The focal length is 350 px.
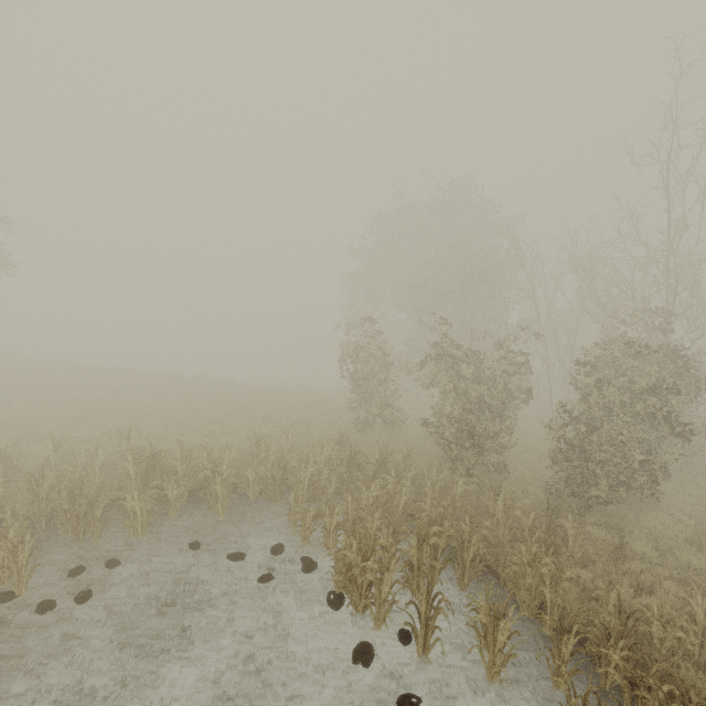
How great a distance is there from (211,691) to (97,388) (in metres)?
21.1

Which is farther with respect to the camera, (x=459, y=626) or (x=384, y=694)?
(x=459, y=626)

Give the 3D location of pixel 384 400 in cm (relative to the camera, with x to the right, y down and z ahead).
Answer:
(147, 224, 1647)

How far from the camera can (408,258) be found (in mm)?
28312

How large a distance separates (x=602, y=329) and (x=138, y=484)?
1675cm

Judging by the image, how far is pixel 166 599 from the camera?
7.66 m

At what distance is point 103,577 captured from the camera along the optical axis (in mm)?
8070

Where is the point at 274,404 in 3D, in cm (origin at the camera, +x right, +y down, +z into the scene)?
(-480, 312, 2150)

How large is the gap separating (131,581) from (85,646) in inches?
60.1

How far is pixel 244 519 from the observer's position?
34.8 feet

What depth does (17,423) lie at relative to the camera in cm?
1508

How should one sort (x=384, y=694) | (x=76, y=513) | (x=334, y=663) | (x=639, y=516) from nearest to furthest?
1. (x=384, y=694)
2. (x=334, y=663)
3. (x=76, y=513)
4. (x=639, y=516)

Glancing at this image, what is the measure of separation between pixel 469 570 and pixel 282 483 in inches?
237

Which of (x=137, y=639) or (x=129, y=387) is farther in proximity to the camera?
(x=129, y=387)

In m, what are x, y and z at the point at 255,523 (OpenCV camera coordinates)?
(-2.89, 5.04, 10.45)

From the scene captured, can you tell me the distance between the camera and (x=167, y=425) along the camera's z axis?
1712 cm

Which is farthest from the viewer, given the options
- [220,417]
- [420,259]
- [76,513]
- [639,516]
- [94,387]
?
[420,259]

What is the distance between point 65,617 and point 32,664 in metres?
0.94

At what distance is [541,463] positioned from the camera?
1528 cm

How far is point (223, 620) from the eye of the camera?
729 cm

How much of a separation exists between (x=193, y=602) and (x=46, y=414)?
14675 mm

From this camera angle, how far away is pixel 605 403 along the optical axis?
1126 centimetres

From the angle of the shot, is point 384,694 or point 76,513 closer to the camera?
point 384,694
